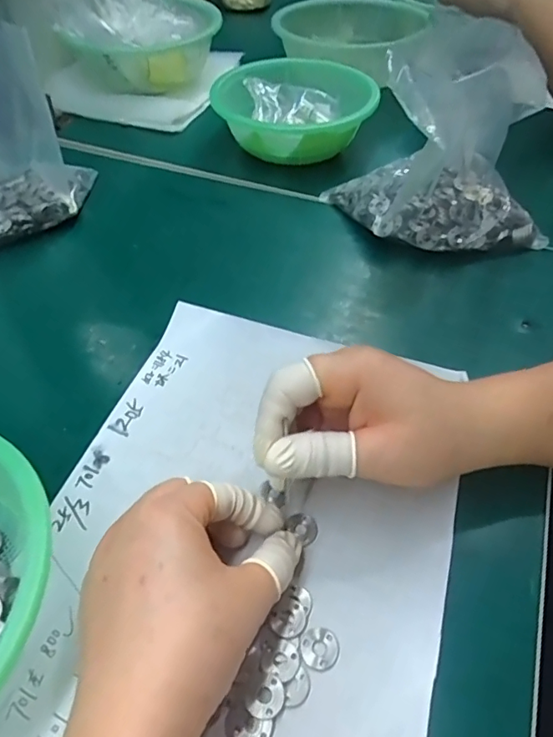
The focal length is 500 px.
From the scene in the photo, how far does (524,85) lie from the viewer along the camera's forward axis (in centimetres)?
50.5

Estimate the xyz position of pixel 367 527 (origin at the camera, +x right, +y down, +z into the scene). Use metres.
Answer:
(0.047, 0.083, 0.261)

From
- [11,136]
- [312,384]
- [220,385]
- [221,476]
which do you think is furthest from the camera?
[11,136]

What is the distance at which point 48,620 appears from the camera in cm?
23.8

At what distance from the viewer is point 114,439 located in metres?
0.299

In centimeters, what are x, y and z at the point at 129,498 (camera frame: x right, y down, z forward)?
(-8.0, 7.1, 27.4)

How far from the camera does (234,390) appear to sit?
1.072ft

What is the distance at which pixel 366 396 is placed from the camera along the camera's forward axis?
0.229 m

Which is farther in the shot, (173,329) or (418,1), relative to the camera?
(418,1)

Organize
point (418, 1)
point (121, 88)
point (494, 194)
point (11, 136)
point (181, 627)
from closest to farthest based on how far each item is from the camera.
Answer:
point (181, 627), point (494, 194), point (11, 136), point (121, 88), point (418, 1)

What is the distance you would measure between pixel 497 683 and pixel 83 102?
650 mm

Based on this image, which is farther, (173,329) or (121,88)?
(121,88)

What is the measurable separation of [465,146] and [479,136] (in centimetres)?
1.7

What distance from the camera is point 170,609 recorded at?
178 mm

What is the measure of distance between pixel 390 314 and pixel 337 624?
218 millimetres

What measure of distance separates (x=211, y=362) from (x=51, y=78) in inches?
17.79

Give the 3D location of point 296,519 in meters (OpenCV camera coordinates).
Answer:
(0.011, 0.081, 0.269)

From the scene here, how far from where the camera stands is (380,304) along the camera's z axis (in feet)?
1.232

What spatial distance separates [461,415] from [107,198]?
1.266 ft

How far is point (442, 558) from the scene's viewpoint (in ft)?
0.816

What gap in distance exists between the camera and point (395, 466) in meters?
0.230

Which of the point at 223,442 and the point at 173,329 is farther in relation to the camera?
the point at 173,329

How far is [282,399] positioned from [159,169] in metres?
0.361
